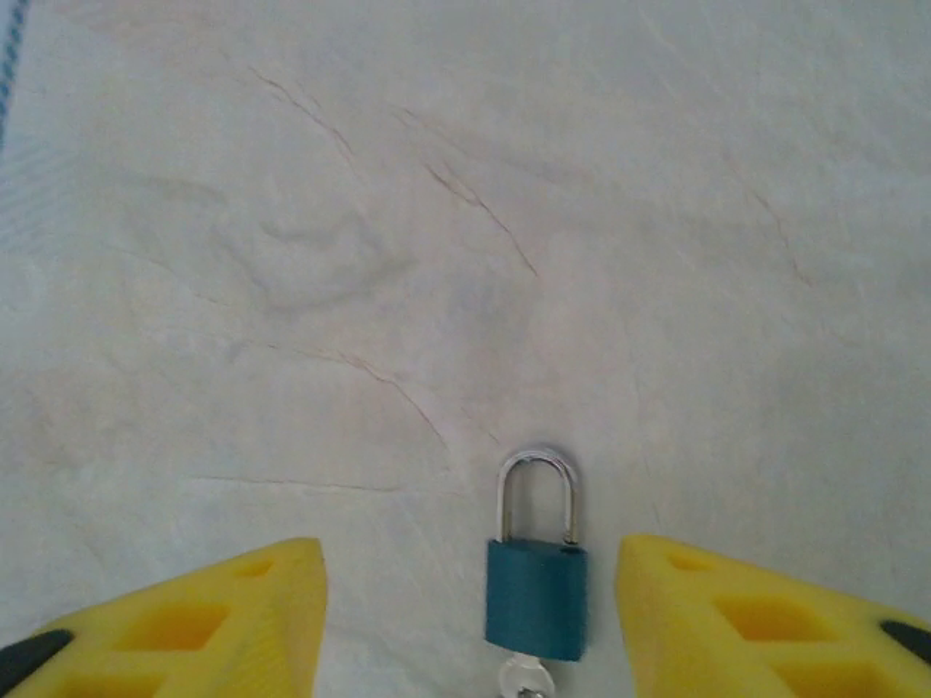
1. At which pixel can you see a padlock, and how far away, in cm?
column 537, row 596, 13.3 cm
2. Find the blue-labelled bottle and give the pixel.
I can't spot any blue-labelled bottle.
